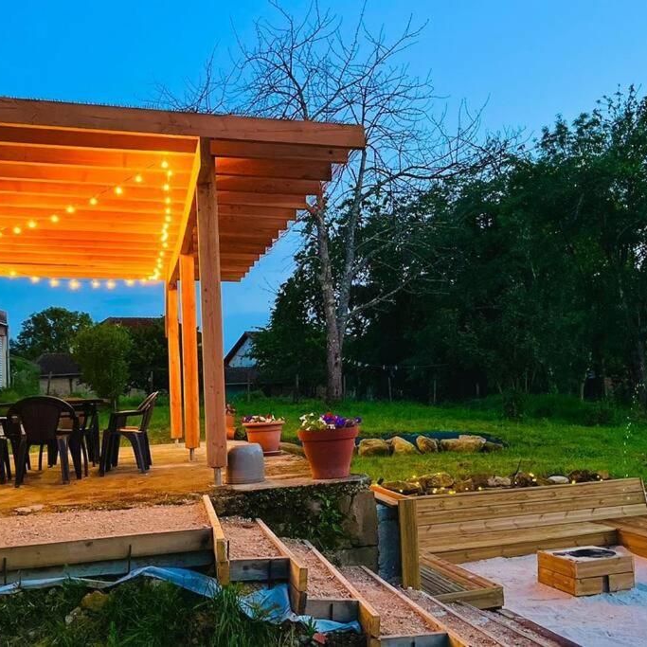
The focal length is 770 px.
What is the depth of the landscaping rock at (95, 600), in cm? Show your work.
Endpoints: (82, 600), (109, 600)
True size ~ 12.3 cm
Apparent size = 109 - 82 = 27 px
Distance = focal length * true size / apparent size = 770 * 12.3 / 27 = 350.8 cm
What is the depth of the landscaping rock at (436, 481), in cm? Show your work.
Endpoints: (419, 484), (453, 478)
True size ~ 36.1 cm
Apparent size = sqrt((453 - 419)**2 + (484 - 478)**2) = 35 px
Distance = focal length * true size / apparent size = 770 * 36.1 / 35 = 794.2 cm
